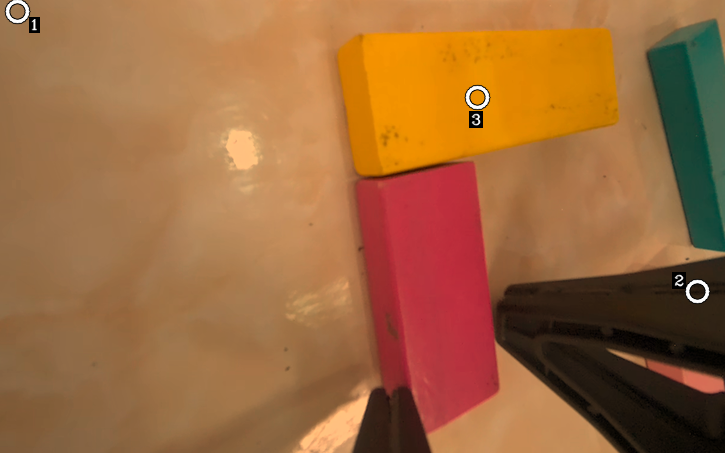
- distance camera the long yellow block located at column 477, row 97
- 9.7 cm
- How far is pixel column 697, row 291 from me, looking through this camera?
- 9.1 cm
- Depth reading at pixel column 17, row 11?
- 7.2 cm
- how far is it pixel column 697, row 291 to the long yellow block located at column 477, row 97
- 6.8 cm
